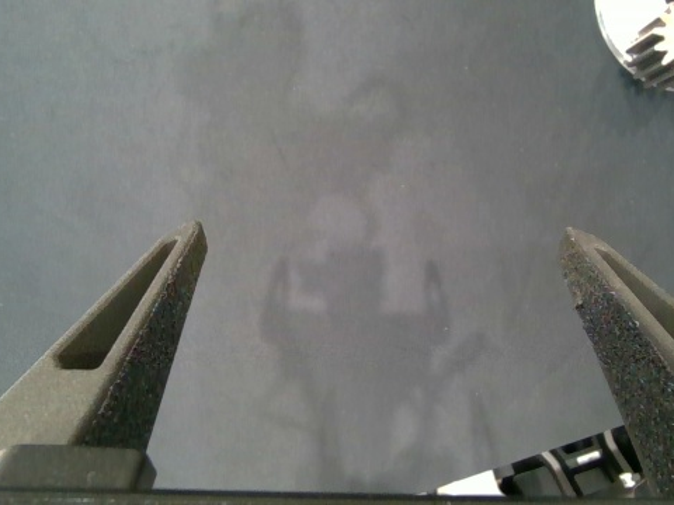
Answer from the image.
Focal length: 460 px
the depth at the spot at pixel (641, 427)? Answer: The camera sees the spot at pixel (641, 427) at a depth of 8.8 cm.
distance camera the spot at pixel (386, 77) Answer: The distance between the camera and the spot at pixel (386, 77) comes out to 32.6 cm.
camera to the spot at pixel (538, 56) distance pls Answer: Looking through the camera, the spot at pixel (538, 56) is about 32.7 cm away.
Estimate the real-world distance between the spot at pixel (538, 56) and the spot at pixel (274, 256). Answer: A straight line from the spot at pixel (538, 56) to the spot at pixel (274, 256) would be 24.0 cm long.
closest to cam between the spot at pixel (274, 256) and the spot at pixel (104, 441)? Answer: Of the spot at pixel (274, 256) and the spot at pixel (104, 441), the one in front from the camera's view is the spot at pixel (104, 441).
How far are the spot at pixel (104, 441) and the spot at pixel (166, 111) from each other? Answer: The distance of the spot at pixel (104, 441) from the spot at pixel (166, 111) is about 29.6 cm.
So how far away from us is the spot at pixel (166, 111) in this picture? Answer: The spot at pixel (166, 111) lies at roughly 32.4 cm from the camera.
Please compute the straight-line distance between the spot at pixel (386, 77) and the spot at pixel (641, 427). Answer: The actual distance between the spot at pixel (386, 77) and the spot at pixel (641, 427) is close to 28.8 cm.
